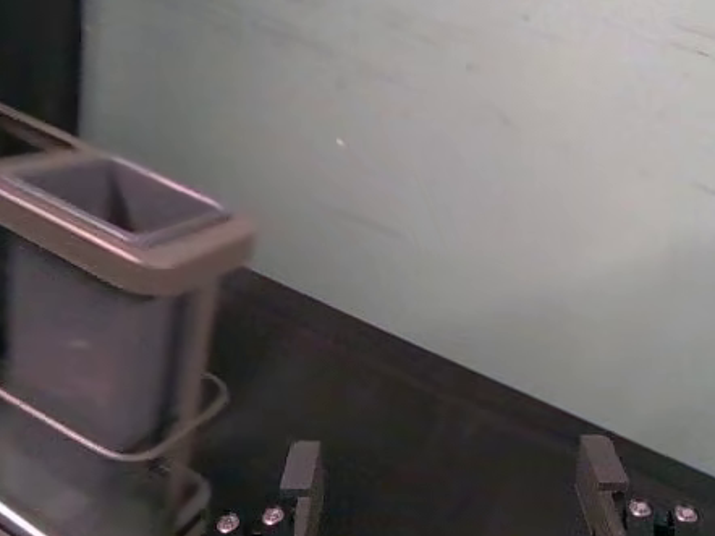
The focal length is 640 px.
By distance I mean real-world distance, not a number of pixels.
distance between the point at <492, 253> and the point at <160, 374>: 0.582m
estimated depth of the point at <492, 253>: 0.775m
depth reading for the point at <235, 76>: 0.838m
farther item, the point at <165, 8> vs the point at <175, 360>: the point at <165, 8>
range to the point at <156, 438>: 0.266m
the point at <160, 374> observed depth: 0.248m
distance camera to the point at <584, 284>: 0.739m
